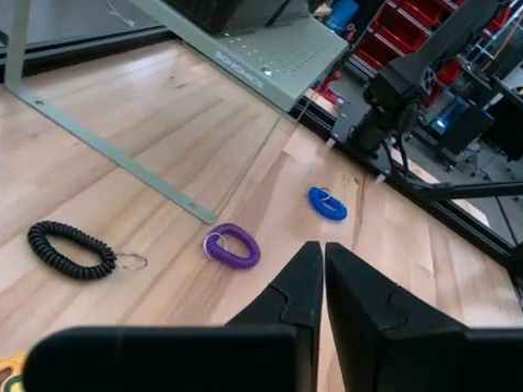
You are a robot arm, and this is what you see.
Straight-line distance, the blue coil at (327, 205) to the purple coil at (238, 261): 0.183 metres.
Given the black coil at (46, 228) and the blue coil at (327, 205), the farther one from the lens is the blue coil.
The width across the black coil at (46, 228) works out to 0.032 metres.
